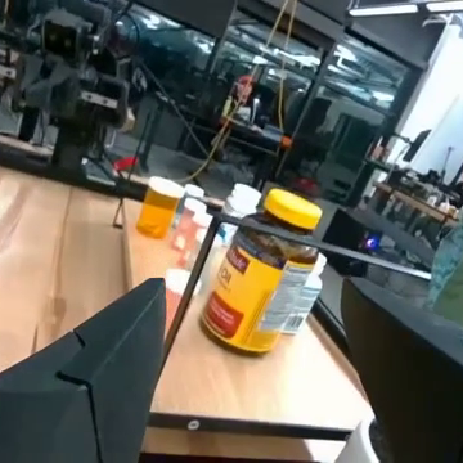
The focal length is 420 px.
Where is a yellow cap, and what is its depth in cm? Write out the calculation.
Pixel: (292, 210)
Endpoints: (266, 196), (318, 222)
Apparent span = √((318 - 266)² + (222 - 196)²) = 58 px
Real span ≈ 4.5 cm
Distance = focal length × real span / apparent span = 420 × 4.5 / 58 = 32.6 cm
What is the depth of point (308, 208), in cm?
33.2
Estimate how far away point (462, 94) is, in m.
4.703
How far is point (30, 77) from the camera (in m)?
0.497
